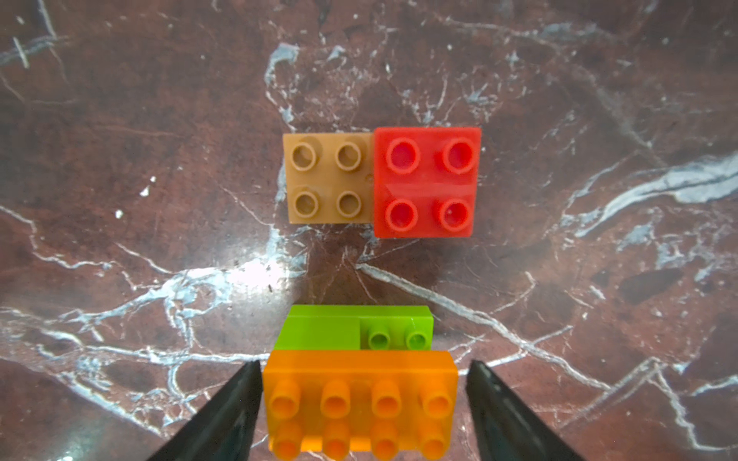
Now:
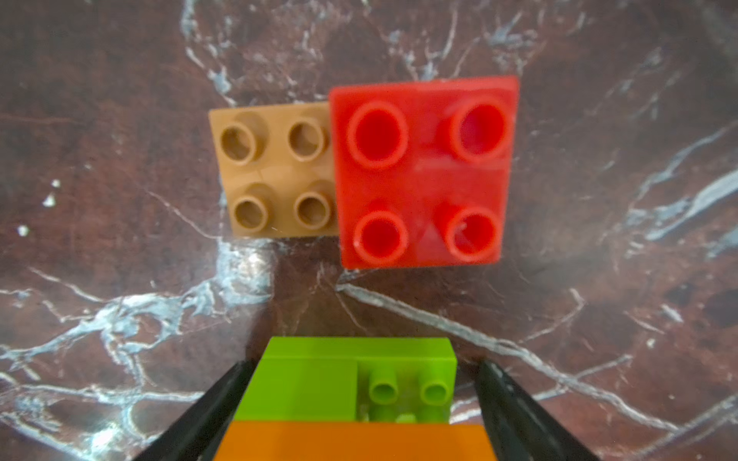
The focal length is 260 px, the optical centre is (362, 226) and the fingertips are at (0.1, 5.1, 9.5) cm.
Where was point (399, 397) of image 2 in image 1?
[391, 344]
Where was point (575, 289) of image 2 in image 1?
[529, 272]
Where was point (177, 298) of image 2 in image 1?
[231, 272]
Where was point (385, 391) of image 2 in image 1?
[380, 341]
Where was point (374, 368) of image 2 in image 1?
[373, 324]
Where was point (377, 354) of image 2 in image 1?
[375, 314]
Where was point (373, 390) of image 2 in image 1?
[371, 339]
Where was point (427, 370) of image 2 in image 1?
[412, 325]
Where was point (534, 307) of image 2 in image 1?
[500, 286]
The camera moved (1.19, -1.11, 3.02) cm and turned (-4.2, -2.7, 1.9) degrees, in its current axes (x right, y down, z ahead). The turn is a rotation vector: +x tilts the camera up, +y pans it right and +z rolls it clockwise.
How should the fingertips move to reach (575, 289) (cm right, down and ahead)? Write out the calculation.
Same point in image 1: (529, 272)
Lens distortion: small
Without the rotation = (529, 272) rotated by (4.2, 2.7, -1.9) degrees = (546, 248)
Parallax in y = 248 - 289 = -41 px
Pixels from centre = 248 - 226 = 22 px
Depth = (focal length · move down - pixels from centre · move ahead) / parallax = (260 · (-1.11) - 22 · 3.02) / (-41) = (-288.6 - 66.44) / (-41) = -355.04 / (-41) = 8.7 cm
Right of the camera = (x - centre x) · depth / focal length = (575 - 362) · 8.7 / 260 = 7.1 cm
Down from the camera = (y - centre y) · depth / focal length = (289 - 226) · 8.7 / 260 = 2.1 cm
From the fingertips = (right, down, depth) - fingertips = (7.1, 2.1, 8.7) - (0.1, 5.1, 9.5) = (7.0, -3.0, -0.8) cm
Would the fingertips close on that exact spot? no
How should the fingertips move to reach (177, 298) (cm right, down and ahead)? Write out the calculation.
Same point in image 1: (231, 272)
Lens distortion: small
Without the rotation = (231, 272) rotated by (4.2, 2.7, -1.9) degrees = (249, 256)
Parallax in x = 249 - 177 = 72 px
Pixels from centre = 249 - 362 = -113 px
Depth = (focal length · move right - pixels from centre · move ahead) / parallax = (260 · 1.19 - (-113) · 3.02) / 72 = (309.4 - (-341.26)) / 72 = 650.66 / 72 = 9.0 cm
Right of the camera = (x - centre x) · depth / focal length = (177 - 362) · 9.0 / 260 = -6.4 cm
Down from the camera = (y - centre y) · depth / focal length = (298 - 226) · 9.0 / 260 = 2.5 cm
From the fingertips = (right, down, depth) - fingertips = (-6.4, 2.5, 9.0) - (0.1, 5.1, 9.5) = (-6.5, -2.6, -0.5) cm
Would the fingertips close on that exact spot? no
